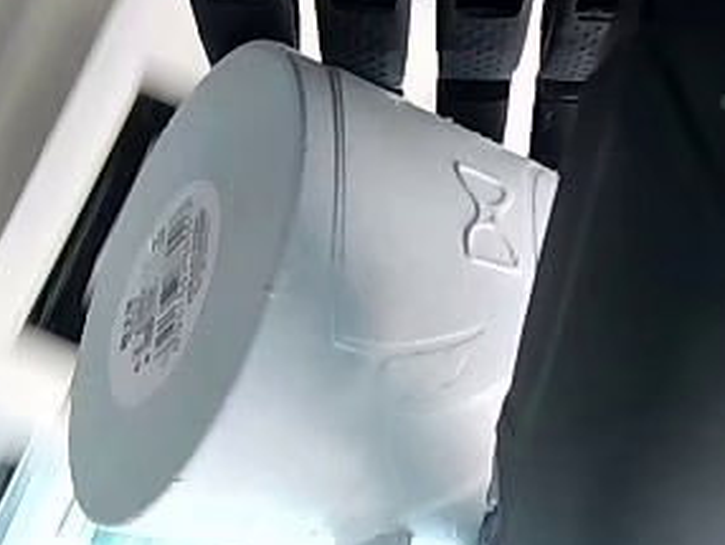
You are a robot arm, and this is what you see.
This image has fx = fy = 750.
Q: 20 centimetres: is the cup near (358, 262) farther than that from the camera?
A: no
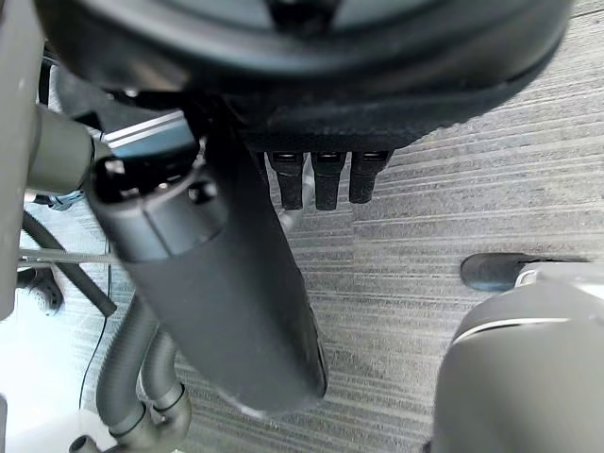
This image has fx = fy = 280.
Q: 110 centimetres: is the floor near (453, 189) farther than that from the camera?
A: no
